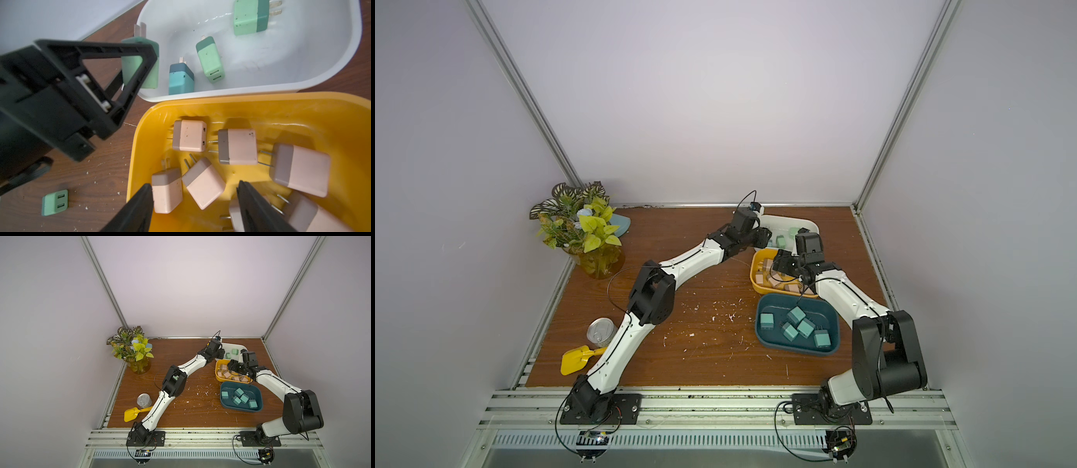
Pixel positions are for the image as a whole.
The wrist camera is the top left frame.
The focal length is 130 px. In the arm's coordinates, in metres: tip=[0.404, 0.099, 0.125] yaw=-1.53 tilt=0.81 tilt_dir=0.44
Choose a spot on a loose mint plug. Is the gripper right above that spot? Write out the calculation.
Loose mint plug: at (54, 203)
Where the gripper would land: (214, 176)
Error right in the picture: about -0.363 m
Error up in the picture: about -0.074 m
Picture right, in the arm's axes = (cos(yaw), sin(yaw)) = (cos(-1.53), sin(-1.53)) = (0.041, -0.999)
Picture up, in the arm's axes = (-sin(yaw), cos(yaw)) = (0.999, 0.041)
Move = error right * picture right + error up * picture up = -0.363 * (0.041, -0.999) + (-0.074) * (0.999, 0.041) = (-0.089, 0.360) m
Target = tip + move = (0.404, 0.099) + (-0.089, 0.360) = (0.315, 0.459) m
Length of the move = sqrt((-0.089)^2 + 0.360^2) = 0.371 m
Lined up (within 0.02 m)? 0.371 >= 0.02, so no
